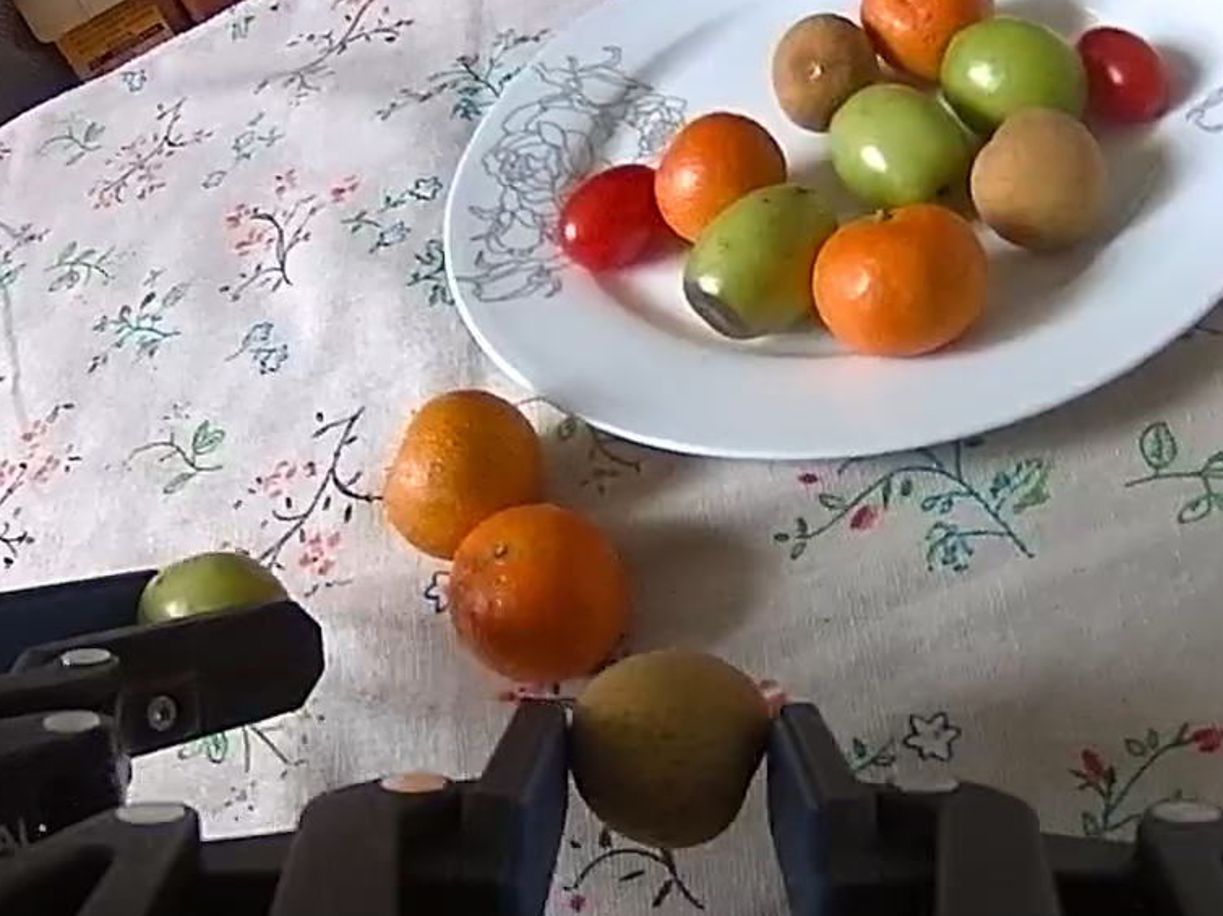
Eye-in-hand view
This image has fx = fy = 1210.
### Which way must the green fruit at (753, 260) move to reach the orange at (536, 589), left or right?
left

### Compared to the orange at (536, 589), which way vertically is the green fruit at (753, 260) in the image, down or up?
up

### Relative to the kiwi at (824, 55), which way is the white plate at (617, 347) in the photo: right or left?
left

### Does the green fruit at (753, 260) measure over 5.8 cm across? Yes or no?
no

### When the green fruit at (753, 260) is moved to the kiwi, is the motion up or down in the image?
up

